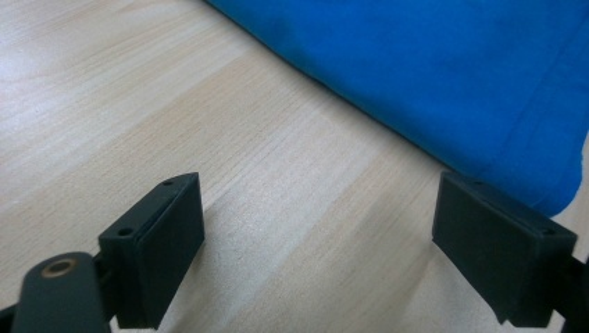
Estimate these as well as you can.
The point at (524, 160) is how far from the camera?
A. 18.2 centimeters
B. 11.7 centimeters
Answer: B
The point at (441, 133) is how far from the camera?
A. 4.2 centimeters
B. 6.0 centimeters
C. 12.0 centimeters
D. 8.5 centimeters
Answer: C
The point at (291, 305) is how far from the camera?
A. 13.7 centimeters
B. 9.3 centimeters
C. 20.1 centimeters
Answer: B
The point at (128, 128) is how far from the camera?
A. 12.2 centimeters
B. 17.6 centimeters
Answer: A
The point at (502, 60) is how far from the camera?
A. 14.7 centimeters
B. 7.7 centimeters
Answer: A
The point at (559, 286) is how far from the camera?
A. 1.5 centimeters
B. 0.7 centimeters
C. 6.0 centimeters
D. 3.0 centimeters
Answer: C
